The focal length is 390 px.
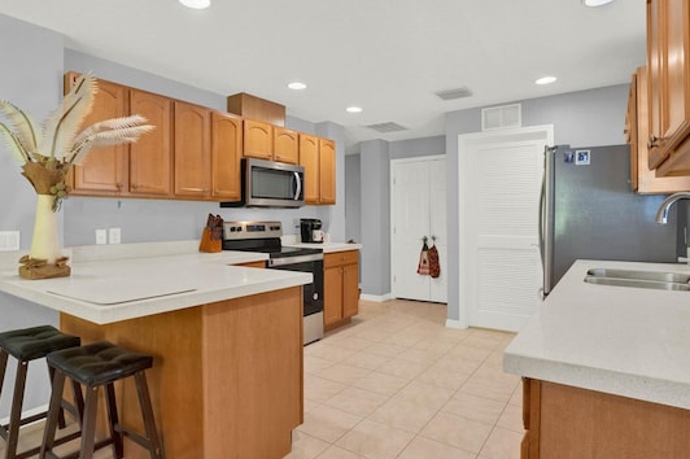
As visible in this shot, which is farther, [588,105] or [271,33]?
[588,105]

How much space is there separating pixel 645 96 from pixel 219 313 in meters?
2.32

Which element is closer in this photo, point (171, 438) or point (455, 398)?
point (171, 438)

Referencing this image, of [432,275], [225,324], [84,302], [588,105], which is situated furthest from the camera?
[432,275]

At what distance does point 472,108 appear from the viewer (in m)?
4.38

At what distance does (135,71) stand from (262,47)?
1191mm

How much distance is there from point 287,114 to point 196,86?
1.22m

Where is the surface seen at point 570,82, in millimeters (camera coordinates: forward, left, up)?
(3589, -2059, 1348)

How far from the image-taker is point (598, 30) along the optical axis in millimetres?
2625

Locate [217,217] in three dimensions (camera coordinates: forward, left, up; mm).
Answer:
(3611, 1181, 114)

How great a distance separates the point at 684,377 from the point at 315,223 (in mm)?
4135

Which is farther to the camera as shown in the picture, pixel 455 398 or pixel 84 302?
pixel 455 398

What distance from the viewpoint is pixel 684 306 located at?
1.37m

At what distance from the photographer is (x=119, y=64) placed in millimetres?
3103

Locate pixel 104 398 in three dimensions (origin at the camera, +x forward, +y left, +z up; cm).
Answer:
(214, 132, -93)

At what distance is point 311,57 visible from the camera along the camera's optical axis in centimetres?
303

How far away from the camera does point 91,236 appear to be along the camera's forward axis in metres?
2.95

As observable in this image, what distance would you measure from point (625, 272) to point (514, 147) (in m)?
2.26

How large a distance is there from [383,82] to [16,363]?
345 centimetres

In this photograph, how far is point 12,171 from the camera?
2.40 metres

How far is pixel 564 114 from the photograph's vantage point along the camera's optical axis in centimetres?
389

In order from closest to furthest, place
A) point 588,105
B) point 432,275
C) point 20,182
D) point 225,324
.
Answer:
1. point 225,324
2. point 20,182
3. point 588,105
4. point 432,275

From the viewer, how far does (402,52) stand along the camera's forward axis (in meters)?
2.94
